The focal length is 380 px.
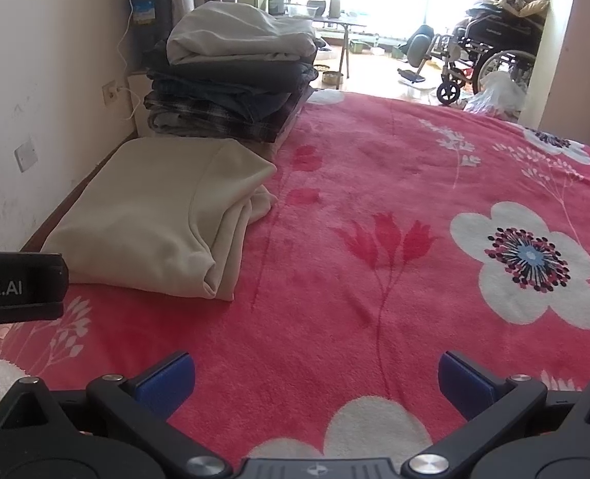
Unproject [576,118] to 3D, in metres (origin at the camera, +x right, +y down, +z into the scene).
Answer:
(1.310, -0.599, 1.365)

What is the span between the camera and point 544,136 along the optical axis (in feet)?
2.314

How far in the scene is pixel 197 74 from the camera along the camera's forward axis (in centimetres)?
50.5

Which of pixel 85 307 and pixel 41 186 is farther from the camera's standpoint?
pixel 41 186

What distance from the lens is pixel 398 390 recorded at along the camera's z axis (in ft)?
0.958

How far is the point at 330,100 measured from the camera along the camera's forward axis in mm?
749

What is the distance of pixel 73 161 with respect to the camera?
1215mm

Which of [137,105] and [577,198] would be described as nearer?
[577,198]

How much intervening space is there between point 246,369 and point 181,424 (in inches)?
2.94

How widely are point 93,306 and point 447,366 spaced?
35.3 cm

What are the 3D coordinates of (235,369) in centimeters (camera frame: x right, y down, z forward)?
(-5.2, 11.0, 30.9)

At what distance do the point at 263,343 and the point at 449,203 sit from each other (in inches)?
13.15

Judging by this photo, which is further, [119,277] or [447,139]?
[447,139]

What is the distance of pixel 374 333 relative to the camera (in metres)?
0.338

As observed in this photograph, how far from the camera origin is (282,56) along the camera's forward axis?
0.508 metres

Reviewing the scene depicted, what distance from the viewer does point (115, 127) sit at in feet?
4.688

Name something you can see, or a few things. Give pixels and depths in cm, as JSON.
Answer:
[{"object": "wheelchair", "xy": [491, 50], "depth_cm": 175.0}, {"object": "bedspread", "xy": [372, 168], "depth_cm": 56.5}]

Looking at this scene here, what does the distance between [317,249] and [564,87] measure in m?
1.655
